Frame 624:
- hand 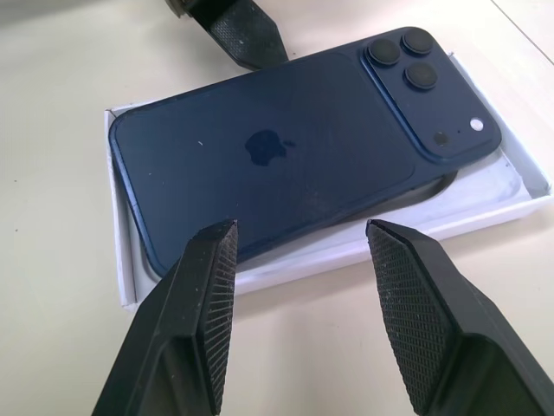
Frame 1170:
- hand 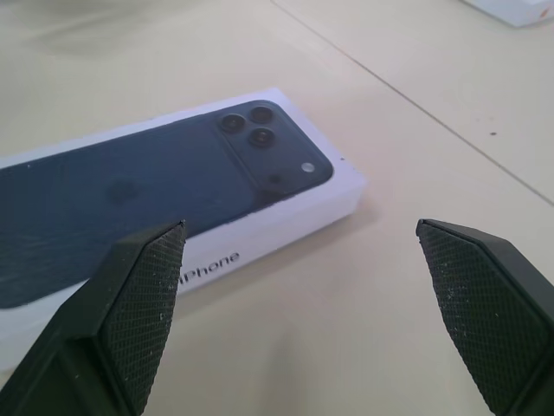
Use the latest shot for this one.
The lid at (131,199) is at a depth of 6 inches.
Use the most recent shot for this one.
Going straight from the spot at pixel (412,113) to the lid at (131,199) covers 8 inches.
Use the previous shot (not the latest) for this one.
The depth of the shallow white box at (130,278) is 5 inches.
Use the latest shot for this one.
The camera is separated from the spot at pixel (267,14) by 13 inches.
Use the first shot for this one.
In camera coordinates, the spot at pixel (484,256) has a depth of 7 inches.
